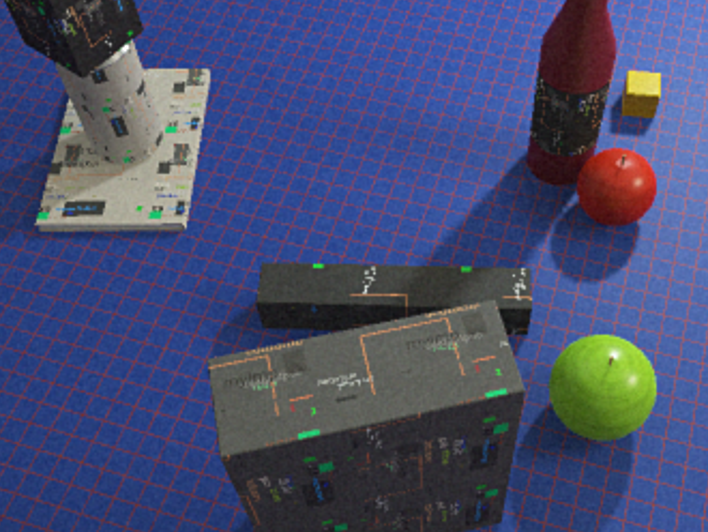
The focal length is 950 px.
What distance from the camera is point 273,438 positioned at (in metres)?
0.497

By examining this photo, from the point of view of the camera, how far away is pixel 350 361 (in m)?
0.520

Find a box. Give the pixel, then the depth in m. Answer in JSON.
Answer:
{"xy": [370, 434], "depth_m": 0.507}

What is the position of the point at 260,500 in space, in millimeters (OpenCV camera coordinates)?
(-54, 137, 551)

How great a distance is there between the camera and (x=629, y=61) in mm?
930

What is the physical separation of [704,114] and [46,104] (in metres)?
0.633

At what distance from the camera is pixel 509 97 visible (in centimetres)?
91.2

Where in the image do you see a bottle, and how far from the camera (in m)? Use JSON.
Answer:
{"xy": [576, 67], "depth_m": 0.732}

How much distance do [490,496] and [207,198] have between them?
39.3 centimetres

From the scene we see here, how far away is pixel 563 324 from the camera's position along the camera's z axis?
766 millimetres

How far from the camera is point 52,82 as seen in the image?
0.963 metres

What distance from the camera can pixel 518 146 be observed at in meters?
0.877

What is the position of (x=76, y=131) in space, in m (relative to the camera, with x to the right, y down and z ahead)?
(-0.259, -0.125, 0.909)

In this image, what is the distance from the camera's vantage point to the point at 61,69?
0.792 m
